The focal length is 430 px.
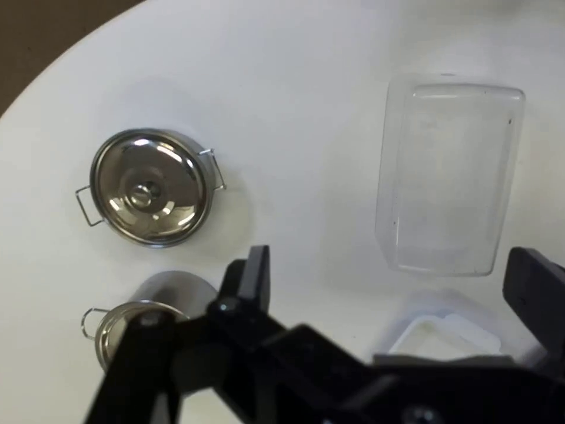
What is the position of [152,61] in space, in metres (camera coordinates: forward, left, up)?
(0.362, 0.107, 0.124)

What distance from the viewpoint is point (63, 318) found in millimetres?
455

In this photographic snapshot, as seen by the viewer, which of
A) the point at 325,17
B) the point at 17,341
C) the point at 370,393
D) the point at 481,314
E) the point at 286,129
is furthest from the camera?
the point at 17,341

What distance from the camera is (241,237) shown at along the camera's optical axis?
0.40m

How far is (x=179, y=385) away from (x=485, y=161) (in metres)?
0.32

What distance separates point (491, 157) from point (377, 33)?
0.447 feet

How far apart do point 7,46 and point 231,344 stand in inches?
53.51

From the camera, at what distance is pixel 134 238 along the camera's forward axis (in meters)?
0.37

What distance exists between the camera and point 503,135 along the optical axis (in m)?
0.34

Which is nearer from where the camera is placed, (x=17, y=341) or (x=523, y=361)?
(x=523, y=361)

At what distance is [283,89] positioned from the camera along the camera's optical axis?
0.35m

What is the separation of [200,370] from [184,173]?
9.88 inches

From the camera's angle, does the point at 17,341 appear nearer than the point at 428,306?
No

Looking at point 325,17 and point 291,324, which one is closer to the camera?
point 325,17

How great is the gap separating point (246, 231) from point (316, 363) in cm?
31.0

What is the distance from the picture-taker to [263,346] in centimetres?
9.4

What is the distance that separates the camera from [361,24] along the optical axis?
1.083 ft

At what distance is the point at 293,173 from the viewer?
373mm

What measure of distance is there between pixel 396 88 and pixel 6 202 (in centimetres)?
37.3

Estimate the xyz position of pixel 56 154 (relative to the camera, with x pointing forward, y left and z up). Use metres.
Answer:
(0.400, 0.203, 0.052)

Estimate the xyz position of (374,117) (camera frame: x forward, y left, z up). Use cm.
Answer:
(34.9, -7.5, 7.7)

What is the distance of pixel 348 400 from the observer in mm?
78

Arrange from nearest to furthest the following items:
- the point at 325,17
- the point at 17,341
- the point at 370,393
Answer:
the point at 370,393
the point at 325,17
the point at 17,341
